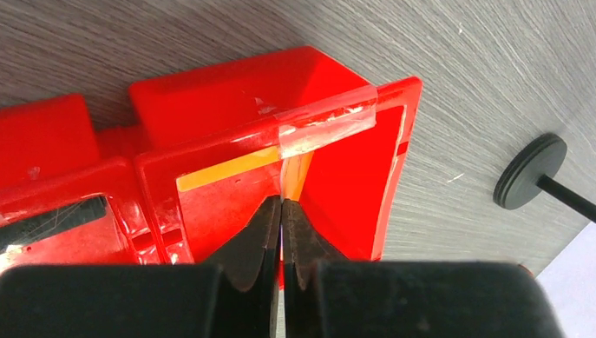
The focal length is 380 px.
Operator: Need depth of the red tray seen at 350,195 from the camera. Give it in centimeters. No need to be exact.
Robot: 23
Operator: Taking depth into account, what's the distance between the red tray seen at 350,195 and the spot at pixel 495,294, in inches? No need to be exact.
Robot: 8
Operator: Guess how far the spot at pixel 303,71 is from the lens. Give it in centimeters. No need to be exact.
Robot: 18
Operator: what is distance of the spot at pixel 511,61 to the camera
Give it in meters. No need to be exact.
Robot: 0.33
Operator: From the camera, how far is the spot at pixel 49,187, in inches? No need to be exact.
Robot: 4
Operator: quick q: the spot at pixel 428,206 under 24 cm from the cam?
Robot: no
